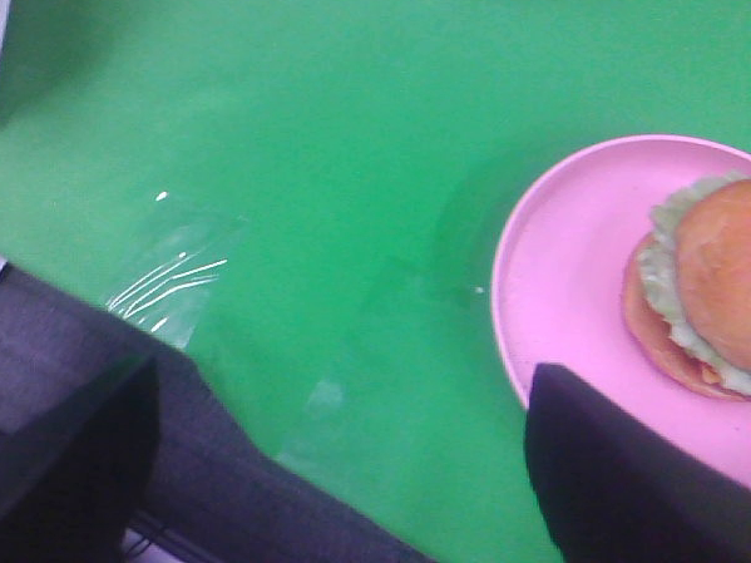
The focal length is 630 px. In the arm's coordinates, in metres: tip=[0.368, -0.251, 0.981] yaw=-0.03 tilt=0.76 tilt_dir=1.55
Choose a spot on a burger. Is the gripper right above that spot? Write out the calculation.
Burger: pixel (701, 290)
Where the gripper would land: (349, 485)
Offset right in the picture ≈ 0.142 m
Offset up in the picture ≈ 0.072 m
Picture right, in the arm's axes = (cos(yaw), sin(yaw)) = (cos(-0.03), sin(-0.03)) = (1.000, -0.030)
Picture up, in the arm's axes = (-sin(yaw), cos(yaw)) = (0.030, 1.000)
Move = offset right · picture right + offset up · picture up = 0.142 · (1.000, -0.030) + 0.072 · (0.030, 1.000) = (0.144, 0.068) m
Target = tip + move = (0.368, -0.251) + (0.144, 0.068) = (0.512, -0.183) m
Distance to move = √(0.144² + 0.068²) = 0.159 m
Lined up (within 0.02 m)? 0.159 ≥ 0.02, so no
